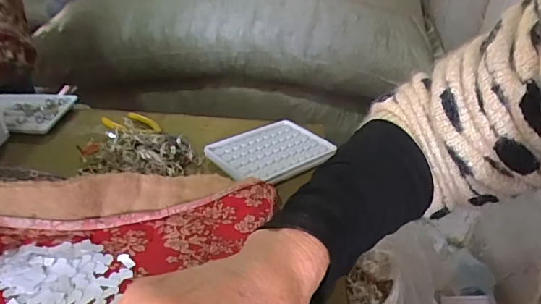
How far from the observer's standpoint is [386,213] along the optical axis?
0.958 feet

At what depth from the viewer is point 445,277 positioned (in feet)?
3.997

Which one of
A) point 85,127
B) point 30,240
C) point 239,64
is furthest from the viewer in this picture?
point 239,64

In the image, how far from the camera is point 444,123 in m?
0.294

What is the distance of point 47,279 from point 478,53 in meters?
0.353

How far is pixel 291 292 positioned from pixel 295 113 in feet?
3.912

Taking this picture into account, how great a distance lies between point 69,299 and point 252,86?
1.000 metres

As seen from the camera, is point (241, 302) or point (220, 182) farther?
point (220, 182)

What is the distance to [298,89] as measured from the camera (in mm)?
1254

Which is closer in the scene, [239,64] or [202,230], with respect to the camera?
[202,230]

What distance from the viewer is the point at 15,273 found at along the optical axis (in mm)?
310

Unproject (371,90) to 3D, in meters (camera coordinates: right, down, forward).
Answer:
(0.298, -0.181, 1.233)

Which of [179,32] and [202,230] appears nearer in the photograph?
[202,230]

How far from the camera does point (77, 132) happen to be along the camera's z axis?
49.7 centimetres

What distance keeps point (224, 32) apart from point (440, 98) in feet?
2.664

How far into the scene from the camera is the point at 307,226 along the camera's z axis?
0.749ft

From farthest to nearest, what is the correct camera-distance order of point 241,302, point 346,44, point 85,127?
point 346,44
point 85,127
point 241,302

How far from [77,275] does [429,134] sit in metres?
0.284

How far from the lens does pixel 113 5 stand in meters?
0.906

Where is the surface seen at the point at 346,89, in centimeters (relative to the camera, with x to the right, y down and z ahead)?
(22.4, -18.4, 122.6)

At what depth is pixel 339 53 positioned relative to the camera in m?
1.201

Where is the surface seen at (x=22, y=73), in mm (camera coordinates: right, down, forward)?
(-424, -134, 714)

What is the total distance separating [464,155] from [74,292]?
29.5cm
